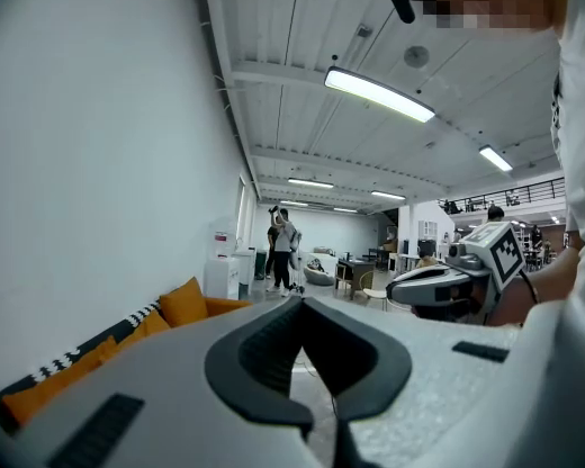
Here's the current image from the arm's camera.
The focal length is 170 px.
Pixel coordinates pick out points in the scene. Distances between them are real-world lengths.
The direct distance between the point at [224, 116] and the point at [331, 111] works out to 1.50 metres.
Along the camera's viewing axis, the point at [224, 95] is 1.73 metres out.
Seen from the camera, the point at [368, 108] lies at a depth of 1.77 metres.
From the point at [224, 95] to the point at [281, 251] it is 2.90 metres.
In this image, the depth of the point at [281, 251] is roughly 3.53 metres.
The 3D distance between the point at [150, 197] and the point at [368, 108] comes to 2.56 metres.
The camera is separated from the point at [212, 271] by 2.01 metres.
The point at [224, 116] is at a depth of 1.95 metres.
